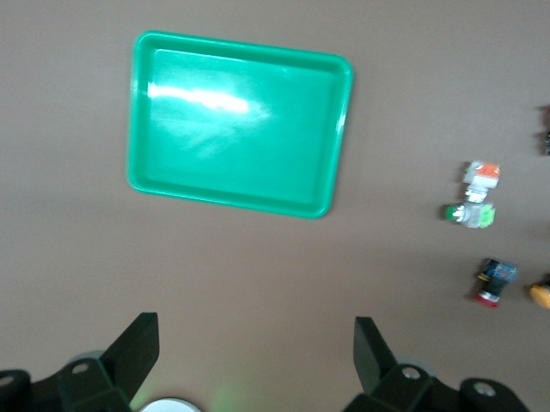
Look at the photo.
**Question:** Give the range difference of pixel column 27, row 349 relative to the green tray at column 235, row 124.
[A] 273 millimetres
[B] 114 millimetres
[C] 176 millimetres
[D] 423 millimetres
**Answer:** [B]

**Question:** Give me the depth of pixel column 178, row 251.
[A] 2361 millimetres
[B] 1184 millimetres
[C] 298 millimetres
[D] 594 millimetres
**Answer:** [D]

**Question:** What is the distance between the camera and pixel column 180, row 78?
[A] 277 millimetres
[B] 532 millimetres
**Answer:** [B]

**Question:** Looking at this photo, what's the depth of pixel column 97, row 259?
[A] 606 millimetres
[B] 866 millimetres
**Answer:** [A]

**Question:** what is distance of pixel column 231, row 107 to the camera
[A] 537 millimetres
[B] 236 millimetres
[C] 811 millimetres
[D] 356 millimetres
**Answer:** [A]

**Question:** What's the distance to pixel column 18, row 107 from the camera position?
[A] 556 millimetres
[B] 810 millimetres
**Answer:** [A]

